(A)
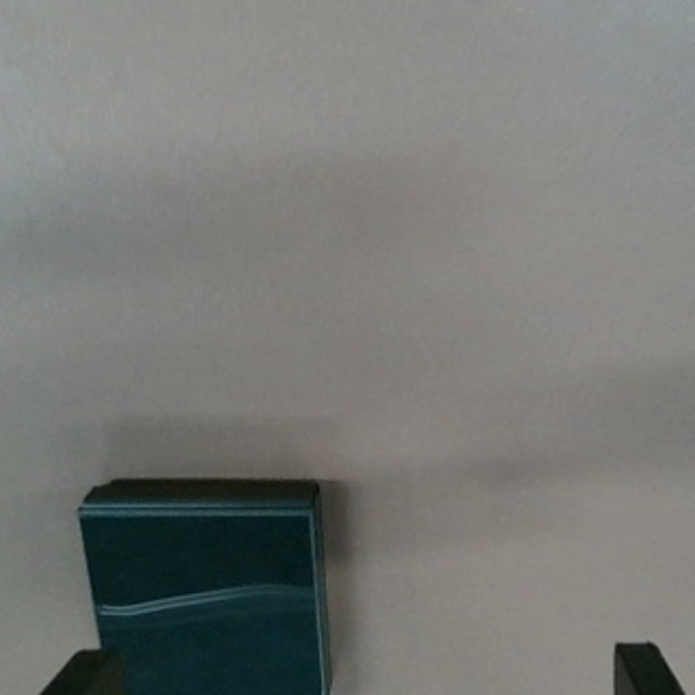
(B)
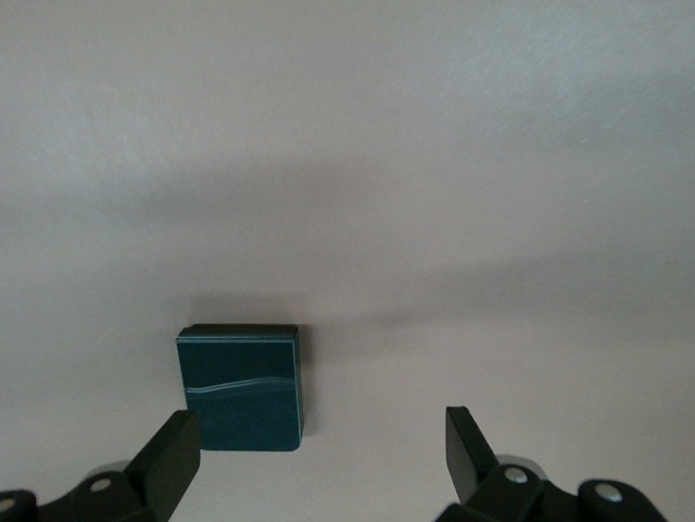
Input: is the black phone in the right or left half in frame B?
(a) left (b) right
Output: a
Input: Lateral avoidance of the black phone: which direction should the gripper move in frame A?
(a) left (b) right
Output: b
